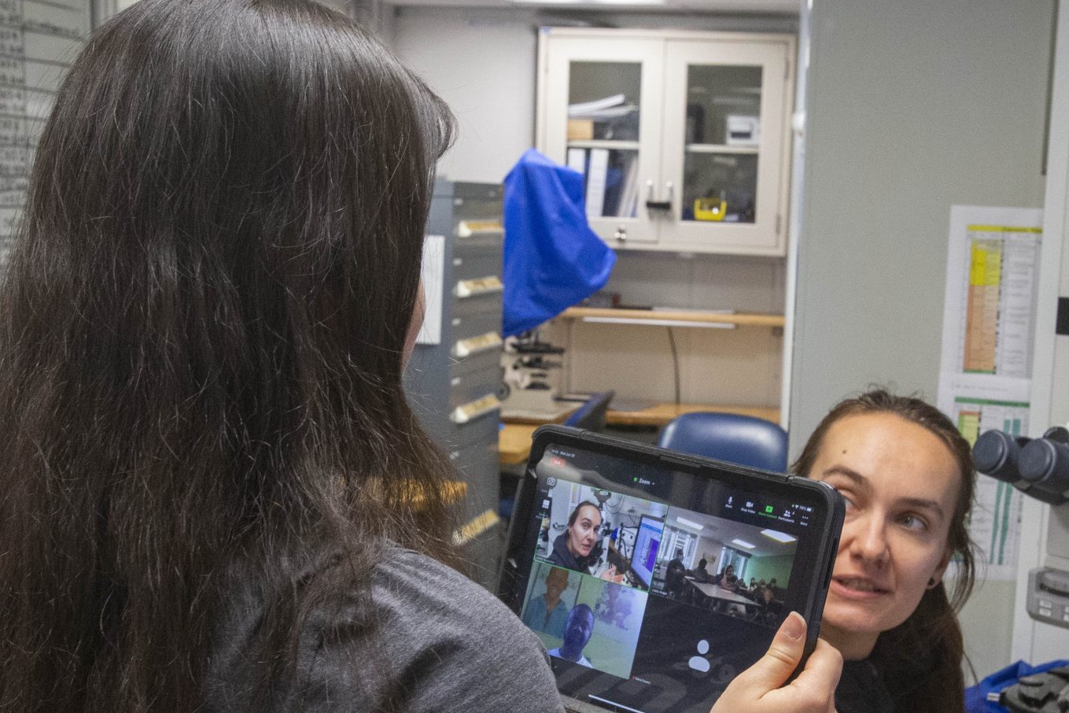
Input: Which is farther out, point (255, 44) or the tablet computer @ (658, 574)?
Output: the tablet computer @ (658, 574)
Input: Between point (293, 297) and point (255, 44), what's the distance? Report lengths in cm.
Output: 13.4 centimeters
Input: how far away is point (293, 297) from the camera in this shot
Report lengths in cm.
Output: 116.7 centimeters
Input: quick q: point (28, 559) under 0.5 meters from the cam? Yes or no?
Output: no
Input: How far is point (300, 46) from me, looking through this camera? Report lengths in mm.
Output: 1167 millimeters
